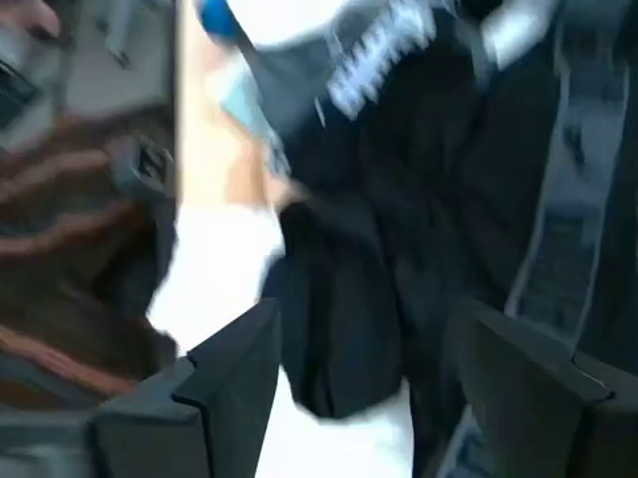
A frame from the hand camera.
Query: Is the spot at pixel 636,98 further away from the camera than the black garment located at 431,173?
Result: Nope
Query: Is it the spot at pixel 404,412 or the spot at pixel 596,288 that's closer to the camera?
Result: The spot at pixel 596,288
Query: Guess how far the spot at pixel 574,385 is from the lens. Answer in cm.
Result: 6.1 cm
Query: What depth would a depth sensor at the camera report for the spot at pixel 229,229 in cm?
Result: 36.3 cm
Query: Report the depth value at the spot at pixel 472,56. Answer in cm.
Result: 25.8 cm
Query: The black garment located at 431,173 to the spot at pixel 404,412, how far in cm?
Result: 14.7 cm
